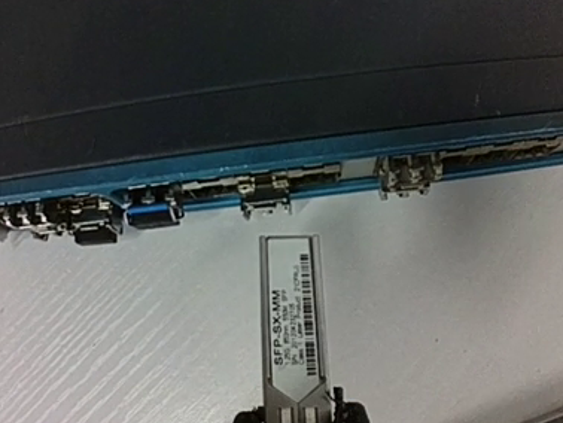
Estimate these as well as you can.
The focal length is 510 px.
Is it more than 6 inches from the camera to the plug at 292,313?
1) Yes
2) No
2)
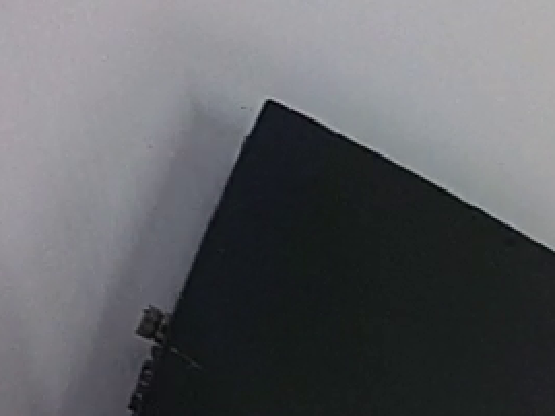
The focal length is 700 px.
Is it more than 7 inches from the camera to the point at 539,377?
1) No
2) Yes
2)
